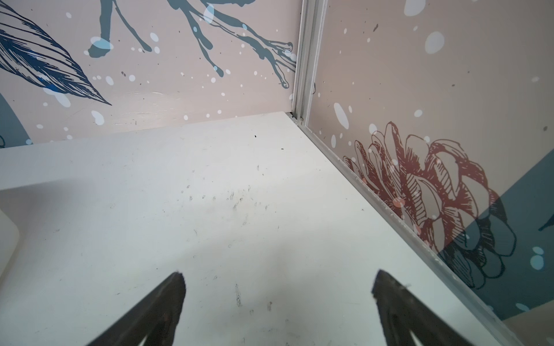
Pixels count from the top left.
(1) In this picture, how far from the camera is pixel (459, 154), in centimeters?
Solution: 24.8 cm
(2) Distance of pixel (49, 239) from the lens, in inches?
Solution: 8.9 in
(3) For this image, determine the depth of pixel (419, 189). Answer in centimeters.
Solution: 30.5 cm
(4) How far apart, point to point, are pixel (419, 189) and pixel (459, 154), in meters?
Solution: 0.074 m
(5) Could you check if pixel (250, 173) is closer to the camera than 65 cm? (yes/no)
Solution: Yes
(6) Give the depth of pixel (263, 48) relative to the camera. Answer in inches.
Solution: 18.6 in
